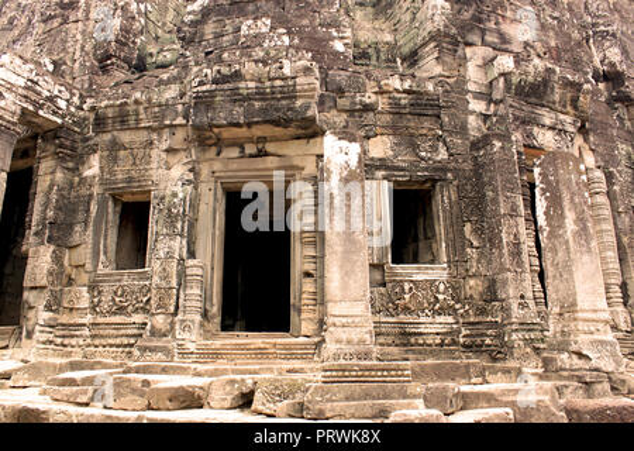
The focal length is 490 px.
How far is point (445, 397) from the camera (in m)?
4.18
